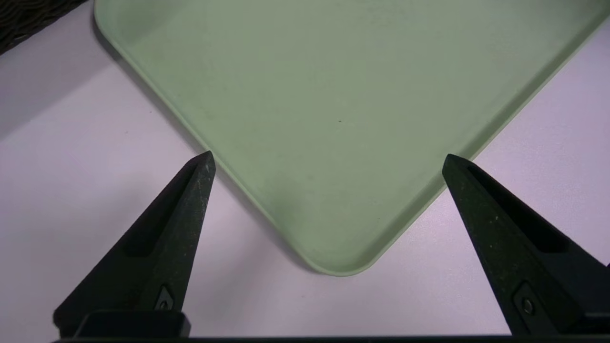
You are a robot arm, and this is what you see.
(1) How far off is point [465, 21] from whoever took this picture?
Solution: The camera is 10.2in from point [465, 21].
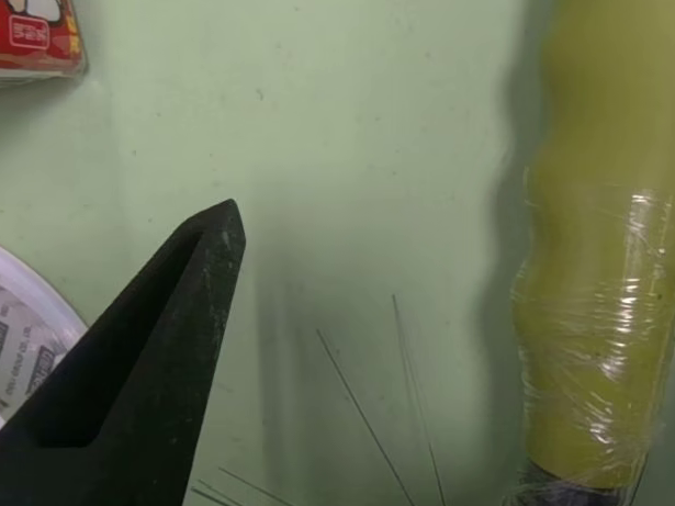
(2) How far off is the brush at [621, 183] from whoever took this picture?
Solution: The camera is 4.0in from the brush at [621, 183].
